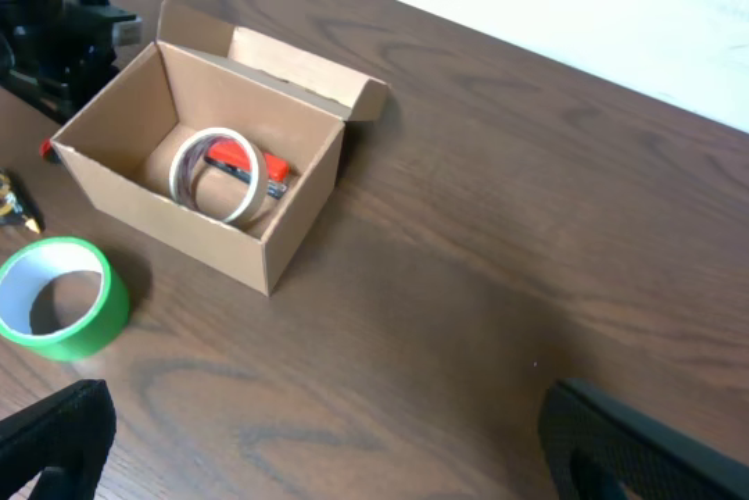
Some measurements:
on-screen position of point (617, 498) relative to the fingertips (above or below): below
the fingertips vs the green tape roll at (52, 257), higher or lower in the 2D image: lower
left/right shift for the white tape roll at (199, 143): left: 0.12 meters
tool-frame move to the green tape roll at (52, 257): left: 0.23 meters / down: 0.09 meters / forward: 0.26 meters
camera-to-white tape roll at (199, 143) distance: 0.42 meters
